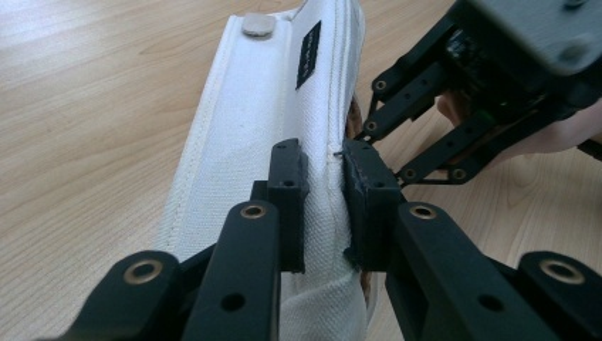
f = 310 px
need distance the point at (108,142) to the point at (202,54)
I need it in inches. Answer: Approximately 4.1 in.
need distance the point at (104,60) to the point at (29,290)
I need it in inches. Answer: Approximately 6.1 in.
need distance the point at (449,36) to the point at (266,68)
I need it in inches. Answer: Approximately 4.9 in.
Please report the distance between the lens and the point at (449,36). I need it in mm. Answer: Approximately 151 mm.
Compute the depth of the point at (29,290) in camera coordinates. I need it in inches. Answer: Approximately 5.5 in.
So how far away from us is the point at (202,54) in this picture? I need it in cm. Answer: Approximately 24.5 cm.
